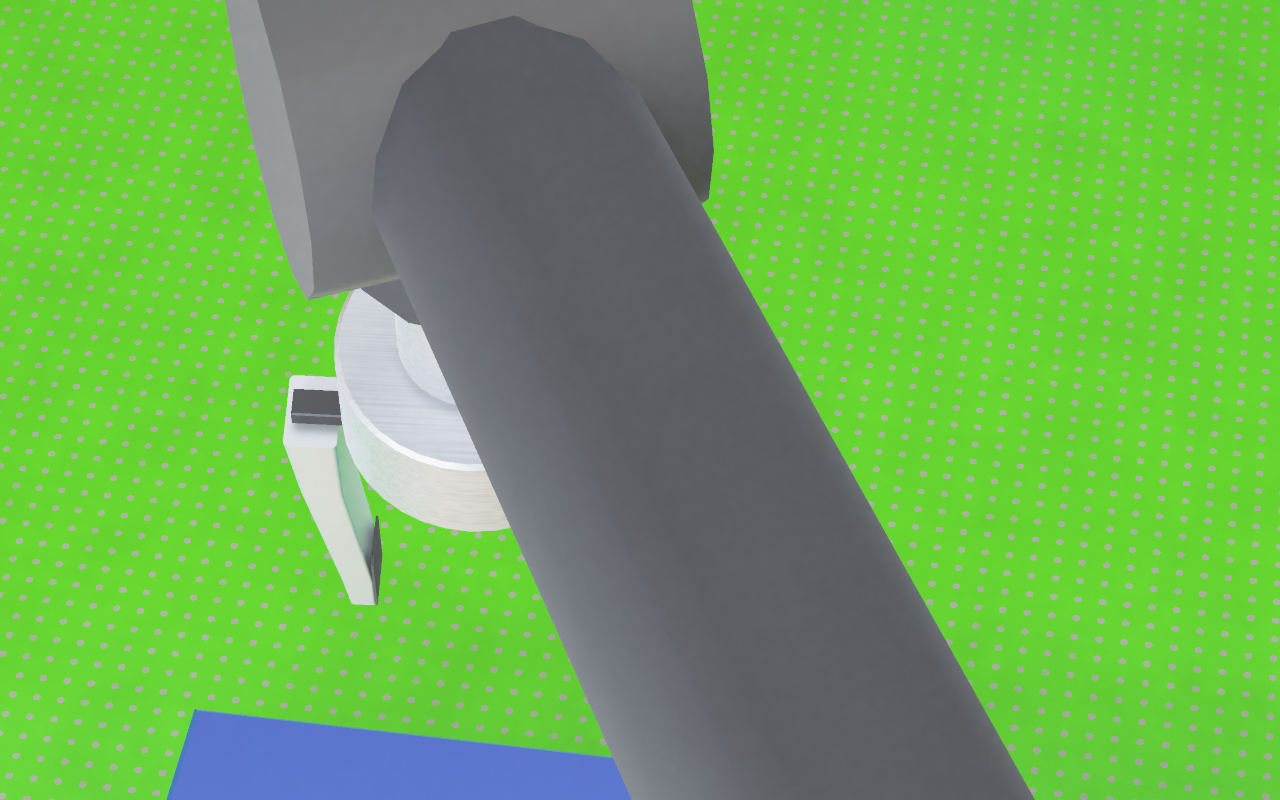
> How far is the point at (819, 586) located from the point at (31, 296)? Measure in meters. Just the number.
2.03
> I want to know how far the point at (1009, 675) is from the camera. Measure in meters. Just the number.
2.42
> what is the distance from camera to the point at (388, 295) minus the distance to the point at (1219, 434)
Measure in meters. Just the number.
-1.61
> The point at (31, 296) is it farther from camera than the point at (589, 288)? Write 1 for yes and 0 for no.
1
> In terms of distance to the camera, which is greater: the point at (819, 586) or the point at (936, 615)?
point at (936, 615)
